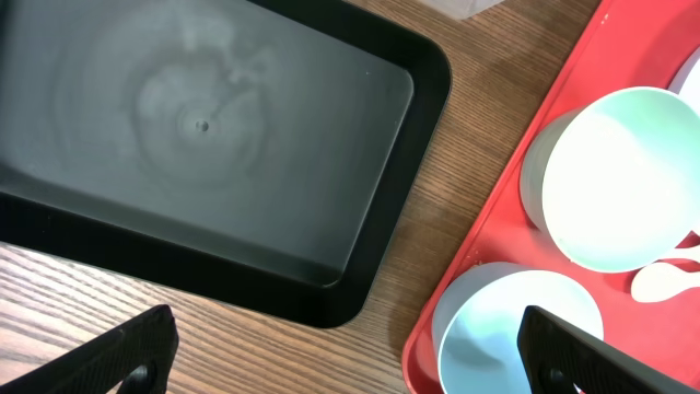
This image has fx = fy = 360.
Suppose a check flags an error unless the white cup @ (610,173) sits right of the gripper from the camera's view. Would the check pass?
yes
Which way should the gripper move sideways to back away from the white cup, left or right, from the camera's view?
left
